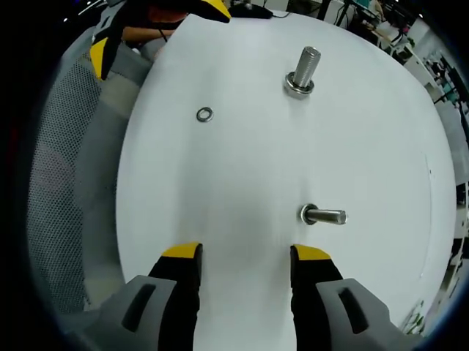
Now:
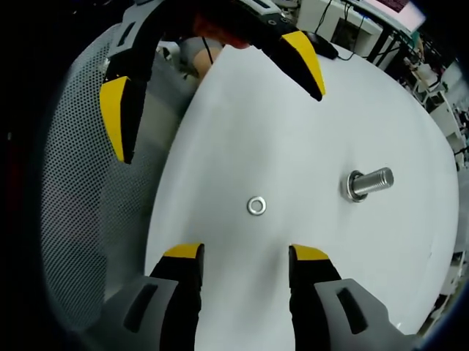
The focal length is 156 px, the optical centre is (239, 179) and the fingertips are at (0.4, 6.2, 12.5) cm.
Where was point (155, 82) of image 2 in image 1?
[121, 62]
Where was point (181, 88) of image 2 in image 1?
[141, 62]
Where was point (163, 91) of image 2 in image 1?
[126, 68]
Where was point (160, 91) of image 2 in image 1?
[125, 71]
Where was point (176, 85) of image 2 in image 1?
[137, 60]
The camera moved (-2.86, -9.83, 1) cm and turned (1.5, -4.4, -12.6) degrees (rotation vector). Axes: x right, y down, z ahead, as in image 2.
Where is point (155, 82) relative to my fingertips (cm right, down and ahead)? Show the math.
In image 1: (121, 62)
Lens distortion: too large to triangulate
Depth by eye ≈ 14.8 cm
Right of the camera ≈ -10.6 cm
Down from the camera ≈ -12.3 cm
Offset = (right, down, depth) - fingertips = (-10.6, -12.3, 14.8) - (0.4, 6.2, 12.5) = (-11.0, -18.5, 2.3) cm
Would the fingertips close on that exact spot? no
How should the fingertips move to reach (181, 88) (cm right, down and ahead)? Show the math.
In image 1: (141, 62)
Lens distortion: too large to triangulate
Depth by eye ≈ 17.8 cm
Right of the camera ≈ -8.0 cm
Down from the camera ≈ -12.6 cm
Offset = (right, down, depth) - fingertips = (-8.0, -12.6, 17.8) - (0.4, 6.2, 12.5) = (-8.4, -18.8, 5.3) cm
Would the fingertips close on that exact spot? no
